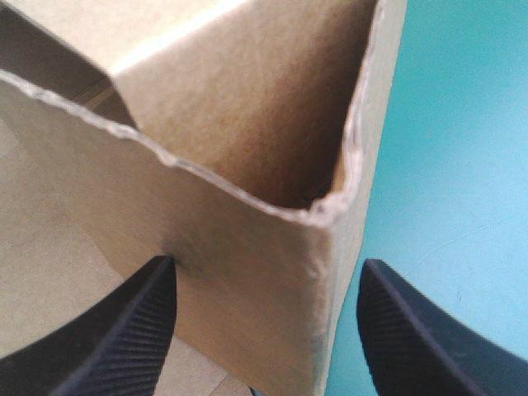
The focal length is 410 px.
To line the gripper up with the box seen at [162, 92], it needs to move 21 millimetres left.
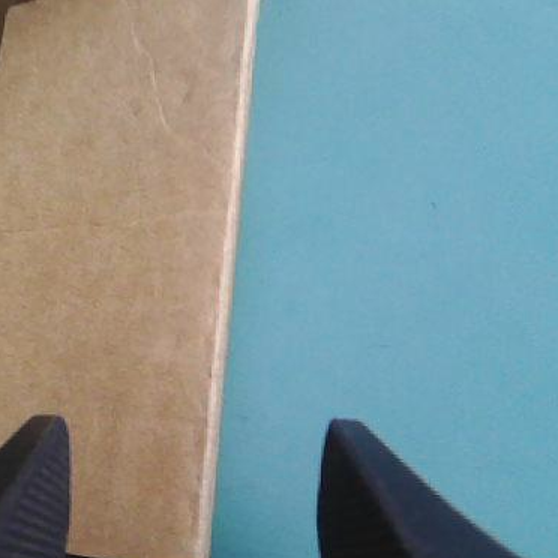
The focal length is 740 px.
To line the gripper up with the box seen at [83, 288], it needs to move 30 millimetres left.
